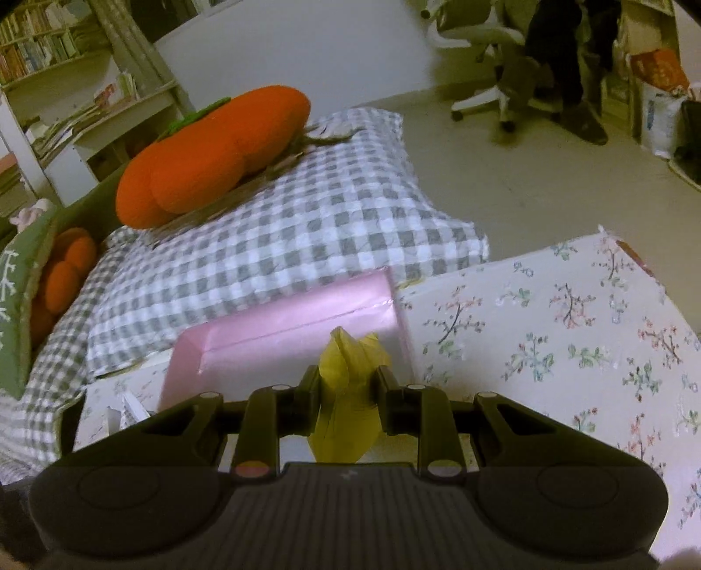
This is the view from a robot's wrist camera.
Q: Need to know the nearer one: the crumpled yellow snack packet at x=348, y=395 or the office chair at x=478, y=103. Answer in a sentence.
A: Looking at the crumpled yellow snack packet at x=348, y=395 and the office chair at x=478, y=103, the camera sits closer to the crumpled yellow snack packet.
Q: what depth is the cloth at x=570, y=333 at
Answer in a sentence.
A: The image puts the cloth at x=570, y=333 at a depth of 24.0 centimetres.
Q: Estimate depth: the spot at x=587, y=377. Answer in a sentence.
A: As far as I can tell, the spot at x=587, y=377 is 20.9 centimetres from the camera.
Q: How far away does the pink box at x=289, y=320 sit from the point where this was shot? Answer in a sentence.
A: Measured from the camera, the pink box at x=289, y=320 is 34.4 centimetres away.
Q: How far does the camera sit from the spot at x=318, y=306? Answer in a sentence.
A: From where the picture was taken, the spot at x=318, y=306 is about 33.3 centimetres away.
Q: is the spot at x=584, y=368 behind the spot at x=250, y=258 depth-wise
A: no
